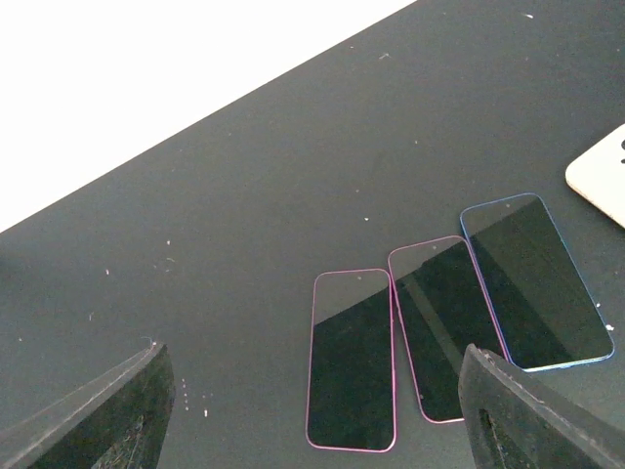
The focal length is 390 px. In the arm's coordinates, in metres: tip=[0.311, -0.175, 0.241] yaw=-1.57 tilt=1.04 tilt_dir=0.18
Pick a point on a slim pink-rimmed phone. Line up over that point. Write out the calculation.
Slim pink-rimmed phone: at (443, 310)
Going straight down, the gripper lands at: (403, 443)
Gap right in the image ≈ 0.043 m
Gap up in the image ≈ 0.098 m
Image right, in the arm's axes = (cos(yaw), sin(yaw)) = (cos(-1.57), sin(-1.57)) = (0.001, -1.000)
Image up, in the arm's axes = (-sin(yaw), cos(yaw)) = (1.000, 0.001)
Move = gap right · image right + gap up · image up = 0.043 · (0.001, -1.000) + 0.098 · (1.000, 0.001) = (0.098, -0.043) m
Goal = tip + move = (0.311, -0.175) + (0.098, -0.043) = (0.409, -0.218) m
Length of the move = √(0.098² + (-0.043)²) = 0.107 m
Lined up before the move (within 0.02 m)? 0.107 ≥ 0.02, so no
